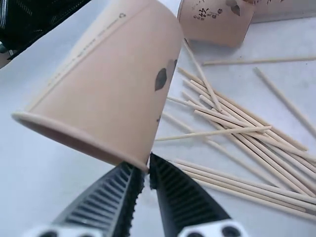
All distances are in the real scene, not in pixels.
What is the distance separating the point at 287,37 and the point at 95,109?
0.917 ft

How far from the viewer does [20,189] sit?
34.9cm

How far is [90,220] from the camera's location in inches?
4.20

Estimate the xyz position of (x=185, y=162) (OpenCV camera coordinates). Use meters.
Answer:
(0.034, 0.055, 0.280)

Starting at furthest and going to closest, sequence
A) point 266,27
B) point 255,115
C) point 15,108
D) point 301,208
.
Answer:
point 15,108
point 266,27
point 255,115
point 301,208

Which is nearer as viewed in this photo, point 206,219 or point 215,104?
point 206,219

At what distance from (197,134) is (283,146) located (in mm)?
96

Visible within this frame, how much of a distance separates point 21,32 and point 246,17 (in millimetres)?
619

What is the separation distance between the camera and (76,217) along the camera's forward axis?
0.108 m

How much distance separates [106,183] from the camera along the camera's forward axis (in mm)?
131

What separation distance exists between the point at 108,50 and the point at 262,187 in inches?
8.51

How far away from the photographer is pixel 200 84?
0.309m

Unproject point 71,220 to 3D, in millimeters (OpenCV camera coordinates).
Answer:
(-41, 48, 106)

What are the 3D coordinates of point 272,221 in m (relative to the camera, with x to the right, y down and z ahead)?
(0.119, 0.108, 0.234)

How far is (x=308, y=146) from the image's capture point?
24.6 centimetres

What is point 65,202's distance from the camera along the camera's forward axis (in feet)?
1.037

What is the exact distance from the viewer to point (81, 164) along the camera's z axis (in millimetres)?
328

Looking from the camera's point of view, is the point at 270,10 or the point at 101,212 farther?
the point at 270,10

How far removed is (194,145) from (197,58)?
12.8 centimetres

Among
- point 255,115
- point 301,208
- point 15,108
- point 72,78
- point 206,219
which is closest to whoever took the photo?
point 206,219

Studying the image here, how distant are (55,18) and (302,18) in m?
0.563

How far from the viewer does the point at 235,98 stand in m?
0.288

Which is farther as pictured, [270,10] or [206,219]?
[270,10]
